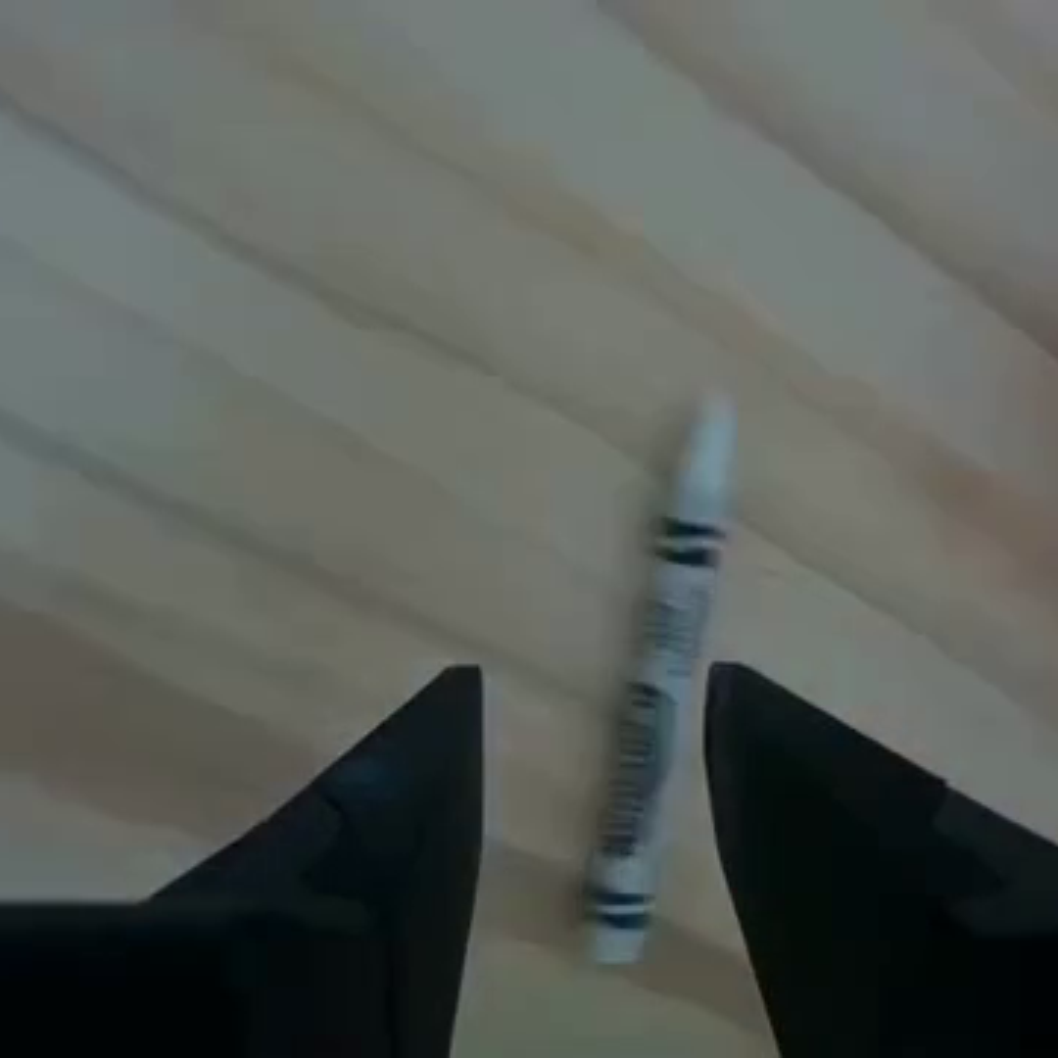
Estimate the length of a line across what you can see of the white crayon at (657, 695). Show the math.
Actual size: about 9.6 cm
Endpoints: (606, 963), (715, 398)
Apparent size = sqrt((715 - 606)^2 + (963 - 398)^2) = 575 px
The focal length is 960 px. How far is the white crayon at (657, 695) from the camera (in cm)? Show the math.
Distance from the camera = focal length * actual size / apparent size = 960 * 9.6 / 575 = 16.0 cm
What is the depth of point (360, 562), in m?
0.141
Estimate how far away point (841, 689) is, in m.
0.160
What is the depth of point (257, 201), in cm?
12.9
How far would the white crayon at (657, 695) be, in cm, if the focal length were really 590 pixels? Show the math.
Distance from the camera = focal length * actual size / apparent size = 590 * 9.6 / 575 = 9.9 cm
